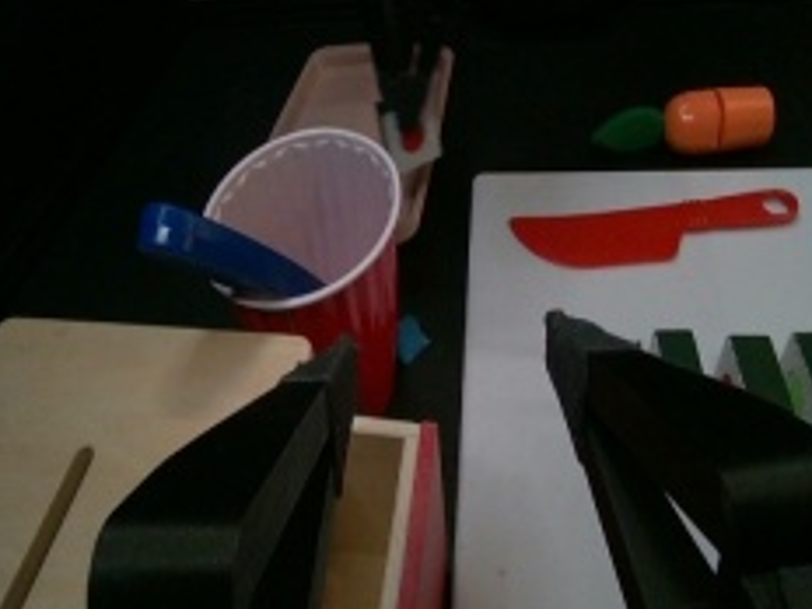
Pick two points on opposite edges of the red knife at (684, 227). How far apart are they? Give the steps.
Real span ~ 17.2 cm
Edges: (526, 246), (797, 215)
Apparent span = sqrt((797 - 526)**2 + (246 - 215)**2) = 273 px
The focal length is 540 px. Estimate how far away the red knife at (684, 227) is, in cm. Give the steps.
Depth = focal length * real span / apparent span = 540 * 17.2 / 273 = 34.0 cm
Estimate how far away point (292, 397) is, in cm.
10.7
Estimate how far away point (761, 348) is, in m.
0.254
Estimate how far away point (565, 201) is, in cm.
37.2
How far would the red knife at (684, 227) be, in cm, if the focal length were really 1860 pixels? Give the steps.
Depth = focal length * real span / apparent span = 1860 * 17.2 / 273 = 117.2 cm
